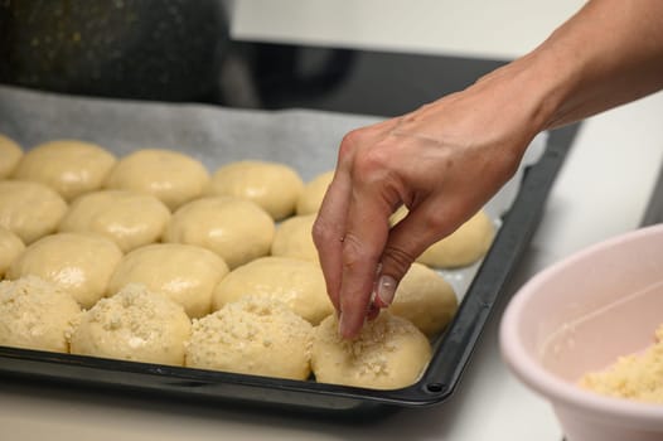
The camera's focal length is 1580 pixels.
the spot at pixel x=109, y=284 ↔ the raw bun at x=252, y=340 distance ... 15.7cm
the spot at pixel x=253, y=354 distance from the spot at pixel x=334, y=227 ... 9.1cm
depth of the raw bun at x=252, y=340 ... 86.0cm
